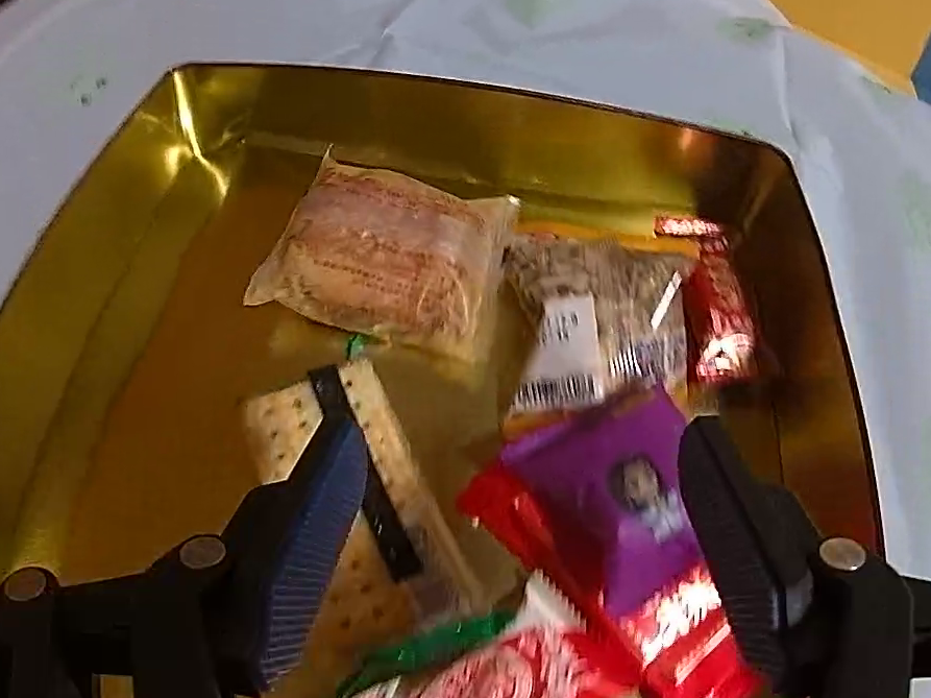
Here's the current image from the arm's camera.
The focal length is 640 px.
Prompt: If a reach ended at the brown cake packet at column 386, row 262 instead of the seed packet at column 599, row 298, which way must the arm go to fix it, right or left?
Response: right

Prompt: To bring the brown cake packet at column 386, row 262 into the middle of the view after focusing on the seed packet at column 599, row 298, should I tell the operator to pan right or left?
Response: left

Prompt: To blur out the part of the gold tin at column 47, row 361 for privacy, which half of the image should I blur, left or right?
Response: left

